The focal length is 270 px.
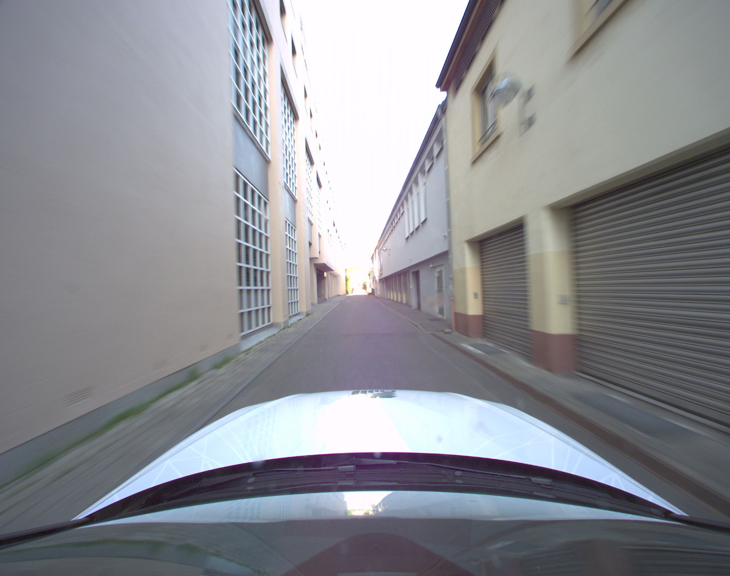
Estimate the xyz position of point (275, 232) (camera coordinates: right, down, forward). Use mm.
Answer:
(-3381, -1918, 9793)

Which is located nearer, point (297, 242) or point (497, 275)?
point (497, 275)

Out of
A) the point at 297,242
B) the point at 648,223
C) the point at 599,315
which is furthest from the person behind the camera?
the point at 297,242

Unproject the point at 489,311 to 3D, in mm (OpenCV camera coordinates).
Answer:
(3359, 691, 7652)

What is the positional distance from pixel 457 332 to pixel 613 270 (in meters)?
5.28

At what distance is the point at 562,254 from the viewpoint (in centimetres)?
479

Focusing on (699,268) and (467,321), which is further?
(467,321)

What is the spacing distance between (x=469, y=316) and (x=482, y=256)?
1.80 meters

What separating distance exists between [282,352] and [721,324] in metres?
6.84

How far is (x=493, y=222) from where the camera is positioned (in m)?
6.46

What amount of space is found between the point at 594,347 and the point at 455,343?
330cm

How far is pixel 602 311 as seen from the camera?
4171mm

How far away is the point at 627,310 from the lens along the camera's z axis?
3.80 meters

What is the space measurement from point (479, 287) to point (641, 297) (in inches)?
179

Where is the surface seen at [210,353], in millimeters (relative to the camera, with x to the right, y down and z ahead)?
(-2854, 1182, 4872)

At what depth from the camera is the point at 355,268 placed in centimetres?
6788

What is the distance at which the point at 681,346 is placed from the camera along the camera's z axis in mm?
3176

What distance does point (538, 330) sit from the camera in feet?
16.5

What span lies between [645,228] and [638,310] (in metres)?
1.06

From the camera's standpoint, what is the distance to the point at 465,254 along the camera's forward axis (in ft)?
26.9

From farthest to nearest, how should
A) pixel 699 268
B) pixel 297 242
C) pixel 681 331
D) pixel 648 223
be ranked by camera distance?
1. pixel 297 242
2. pixel 648 223
3. pixel 681 331
4. pixel 699 268

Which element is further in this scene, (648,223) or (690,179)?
(648,223)

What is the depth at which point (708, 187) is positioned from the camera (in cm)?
287
